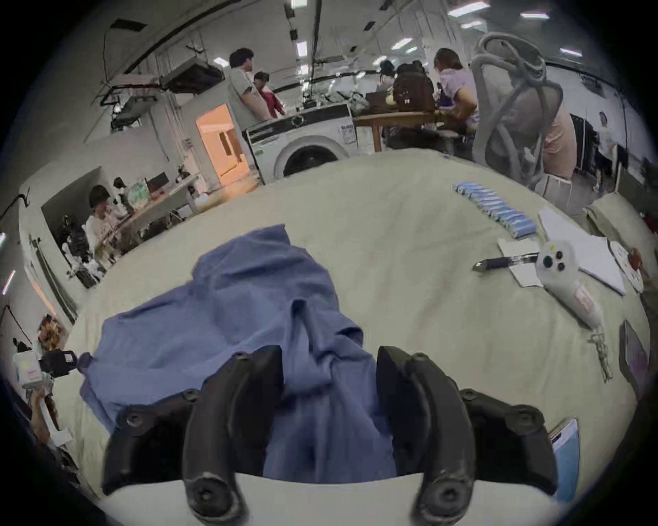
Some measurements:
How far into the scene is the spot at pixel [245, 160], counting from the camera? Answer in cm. It's about 505.3 centimetres away.
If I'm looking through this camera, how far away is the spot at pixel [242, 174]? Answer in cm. 485.6 centimetres.
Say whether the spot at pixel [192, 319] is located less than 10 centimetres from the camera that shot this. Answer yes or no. No
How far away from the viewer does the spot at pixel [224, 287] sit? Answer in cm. Depth: 22.4 centimetres.
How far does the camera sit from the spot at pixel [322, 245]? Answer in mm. The camera is 304 millimetres from the spot at pixel [322, 245].
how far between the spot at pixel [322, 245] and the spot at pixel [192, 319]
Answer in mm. My estimate is 225 millimetres.
